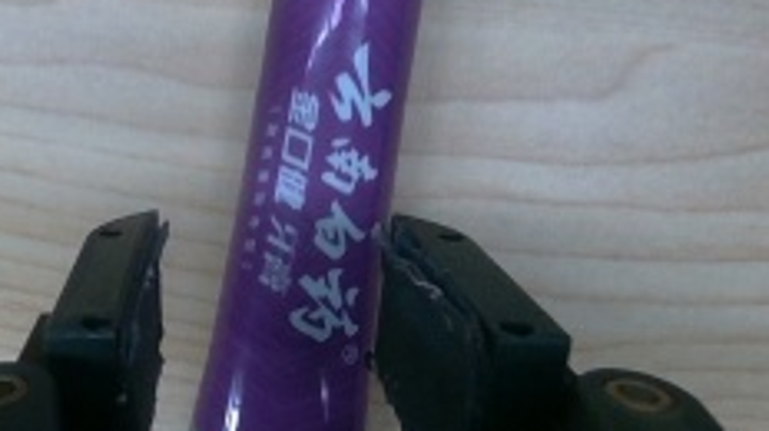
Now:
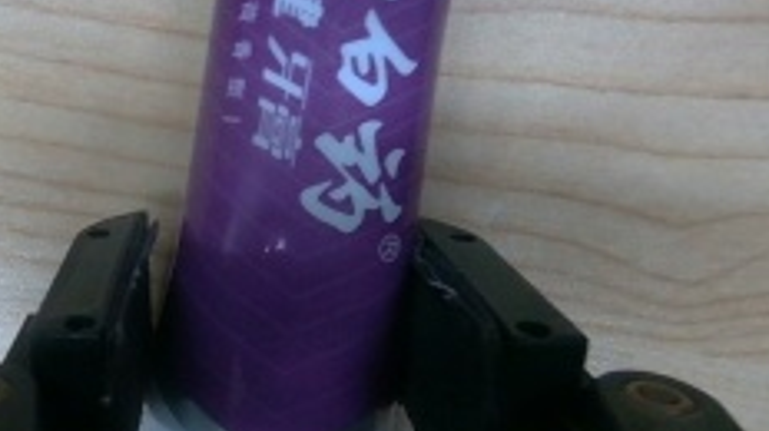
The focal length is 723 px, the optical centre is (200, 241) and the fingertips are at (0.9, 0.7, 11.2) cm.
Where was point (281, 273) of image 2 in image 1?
[276, 366]
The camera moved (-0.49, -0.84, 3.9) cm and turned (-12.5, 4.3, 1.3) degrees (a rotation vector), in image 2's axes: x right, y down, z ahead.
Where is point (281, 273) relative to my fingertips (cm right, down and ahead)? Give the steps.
Same point in image 1: (276, 366)
Lens distortion: small
Corrected for the turn = (276, 366) rotated by (12.5, -4.3, -1.3) degrees = (222, 206)
Disparity in y = 206 - 273 = -67 px
Pixels from centre = 206 - 241 = -35 px
Depth = (focal length * move down - pixels from centre * move ahead) / disparity = (723 * (-0.84) - (-35) * 3.9) / (-67) = (-607.32 - (-136.5)) / (-67) = -470.82 / (-67) = 7.0 cm
Right of the camera = (x - centre x) * depth / focal length = (281 - 200) * 7.0 / 723 = 0.8 cm
Down from the camera = (y - centre y) * depth / focal length = (273 - 241) * 7.0 / 723 = 0.3 cm
Offset = (right, down, depth) - fingertips = (0.8, 0.3, 7.0) - (0.9, 0.7, 11.2) = (-0.1, -0.4, -4.2) cm
Is that point where the fingertips would close? maybe
